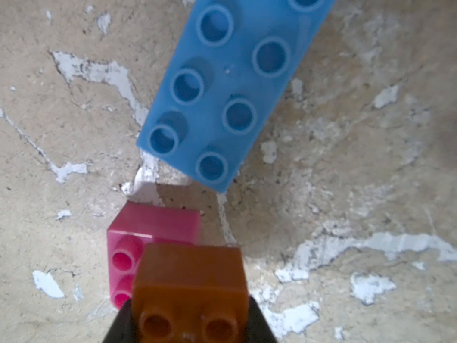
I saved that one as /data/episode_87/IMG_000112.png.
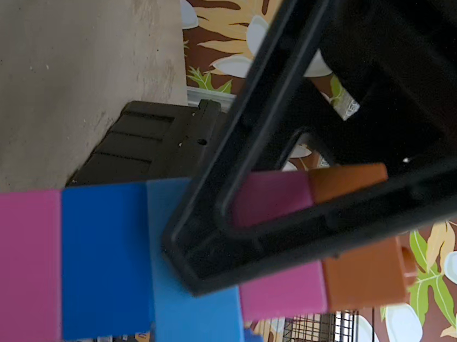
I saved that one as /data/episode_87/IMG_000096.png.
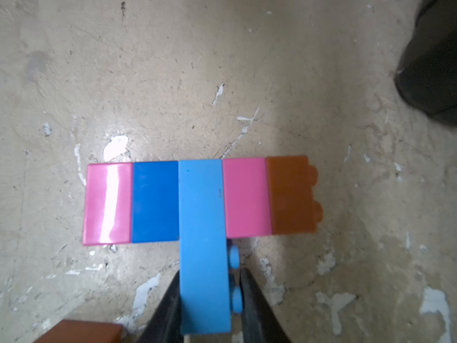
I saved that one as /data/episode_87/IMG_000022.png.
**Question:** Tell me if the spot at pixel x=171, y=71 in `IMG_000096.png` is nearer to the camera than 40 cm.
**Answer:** No

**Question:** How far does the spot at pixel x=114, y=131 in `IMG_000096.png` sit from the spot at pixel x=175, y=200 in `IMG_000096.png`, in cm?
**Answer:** 33.7 cm

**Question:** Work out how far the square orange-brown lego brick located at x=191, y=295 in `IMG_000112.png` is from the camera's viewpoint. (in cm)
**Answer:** 8.0 cm

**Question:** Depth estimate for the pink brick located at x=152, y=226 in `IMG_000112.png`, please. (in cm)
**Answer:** 10.7 cm

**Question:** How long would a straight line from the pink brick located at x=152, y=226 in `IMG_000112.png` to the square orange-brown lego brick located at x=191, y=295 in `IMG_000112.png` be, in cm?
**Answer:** 3.5 cm

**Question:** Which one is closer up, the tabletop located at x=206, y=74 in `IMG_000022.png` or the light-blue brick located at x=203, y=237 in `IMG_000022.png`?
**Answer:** The light-blue brick

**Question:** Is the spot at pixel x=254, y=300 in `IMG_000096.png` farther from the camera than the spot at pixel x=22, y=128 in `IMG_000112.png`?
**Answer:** No

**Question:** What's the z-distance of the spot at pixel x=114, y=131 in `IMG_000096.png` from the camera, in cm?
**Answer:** 39.6 cm

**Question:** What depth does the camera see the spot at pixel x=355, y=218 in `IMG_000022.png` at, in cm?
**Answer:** 12.2 cm

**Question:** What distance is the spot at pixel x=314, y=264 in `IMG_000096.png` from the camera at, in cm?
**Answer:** 8.1 cm

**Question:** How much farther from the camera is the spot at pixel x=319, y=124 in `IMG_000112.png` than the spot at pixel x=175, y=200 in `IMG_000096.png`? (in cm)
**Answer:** 2.2 cm

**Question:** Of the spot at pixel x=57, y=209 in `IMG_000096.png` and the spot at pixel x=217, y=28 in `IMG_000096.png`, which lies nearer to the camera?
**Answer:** The spot at pixel x=57, y=209 in `IMG_000096.png`

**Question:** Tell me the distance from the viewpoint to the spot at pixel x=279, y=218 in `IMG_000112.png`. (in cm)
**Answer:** 11.7 cm

